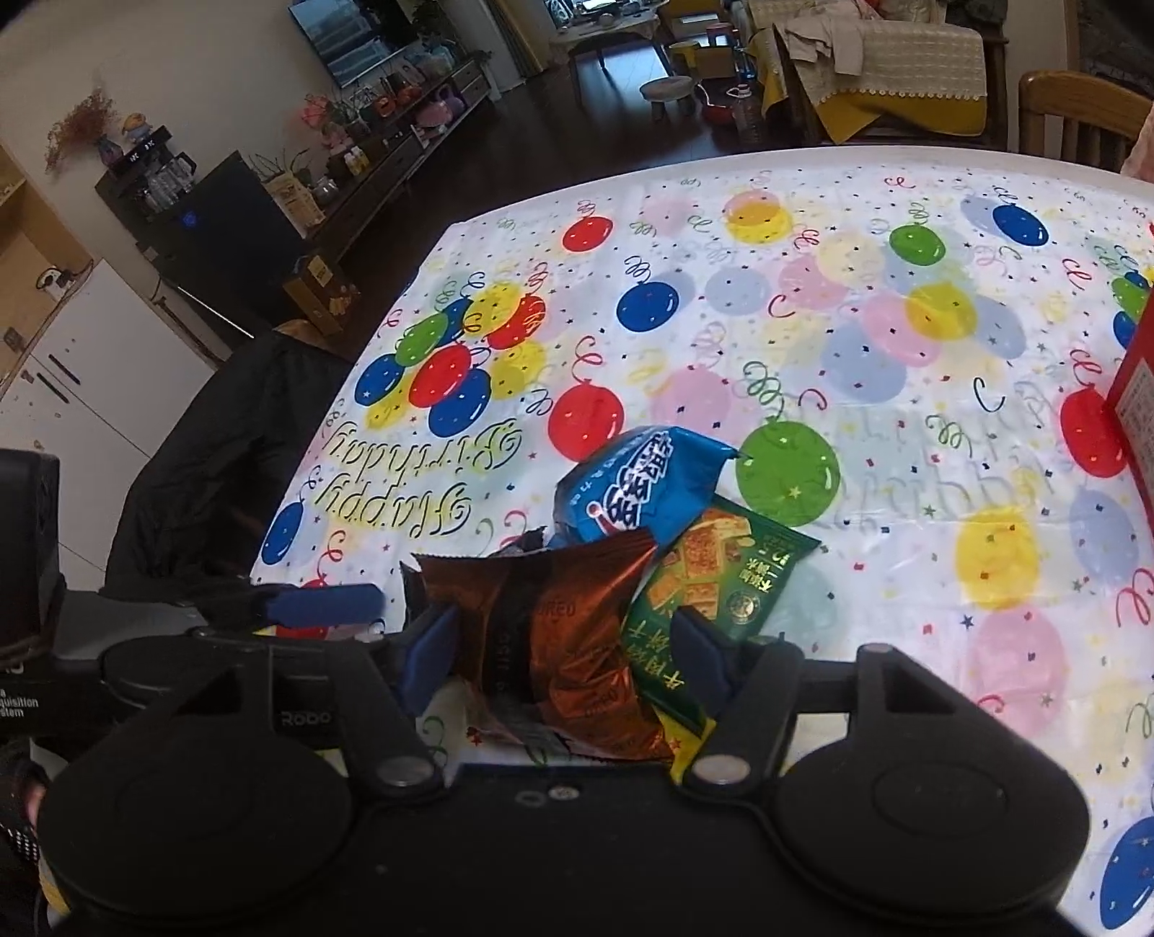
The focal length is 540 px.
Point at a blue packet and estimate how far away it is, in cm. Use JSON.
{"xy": [642, 483], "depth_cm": 19.4}
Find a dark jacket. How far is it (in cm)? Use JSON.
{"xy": [202, 461], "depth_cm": 42.3}
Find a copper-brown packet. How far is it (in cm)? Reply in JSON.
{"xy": [570, 634], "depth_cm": 13.0}
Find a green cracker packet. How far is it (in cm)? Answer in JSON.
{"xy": [714, 584], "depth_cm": 19.5}
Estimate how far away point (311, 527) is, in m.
0.314
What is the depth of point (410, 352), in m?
0.374
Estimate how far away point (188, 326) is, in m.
1.687
